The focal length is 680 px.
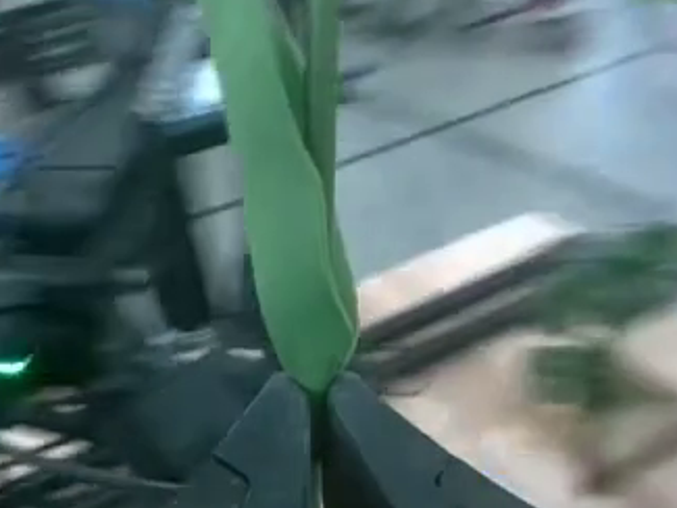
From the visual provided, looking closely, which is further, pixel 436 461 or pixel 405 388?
pixel 405 388

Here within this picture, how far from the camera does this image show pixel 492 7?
457.2 cm

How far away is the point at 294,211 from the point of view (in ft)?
0.33

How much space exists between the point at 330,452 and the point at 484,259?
2.507ft

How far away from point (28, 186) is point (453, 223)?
7.819 feet

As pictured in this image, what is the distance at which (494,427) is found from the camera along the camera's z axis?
24.00 inches

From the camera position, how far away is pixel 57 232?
332mm

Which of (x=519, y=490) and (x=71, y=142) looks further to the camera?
(x=519, y=490)

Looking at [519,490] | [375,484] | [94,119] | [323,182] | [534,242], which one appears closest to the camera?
[375,484]

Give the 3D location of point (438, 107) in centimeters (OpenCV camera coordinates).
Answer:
(51.5, -77.7, 373.4)

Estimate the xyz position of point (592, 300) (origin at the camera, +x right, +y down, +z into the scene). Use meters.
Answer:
(0.209, 0.040, 0.596)

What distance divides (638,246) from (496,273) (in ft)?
0.68

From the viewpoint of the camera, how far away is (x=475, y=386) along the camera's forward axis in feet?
2.16

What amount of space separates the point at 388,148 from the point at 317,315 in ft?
10.96

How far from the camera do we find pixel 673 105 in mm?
3301

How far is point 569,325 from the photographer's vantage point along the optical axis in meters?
0.60

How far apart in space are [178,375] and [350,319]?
0.27 metres

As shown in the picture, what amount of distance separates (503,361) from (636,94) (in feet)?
10.47

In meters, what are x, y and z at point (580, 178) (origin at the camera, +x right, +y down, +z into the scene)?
(0.943, -0.298, 2.847)

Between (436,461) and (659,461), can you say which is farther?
(659,461)

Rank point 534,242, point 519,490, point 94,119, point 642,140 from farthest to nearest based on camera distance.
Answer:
1. point 642,140
2. point 534,242
3. point 519,490
4. point 94,119

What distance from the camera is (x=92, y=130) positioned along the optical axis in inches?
14.33

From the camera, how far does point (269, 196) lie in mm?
100
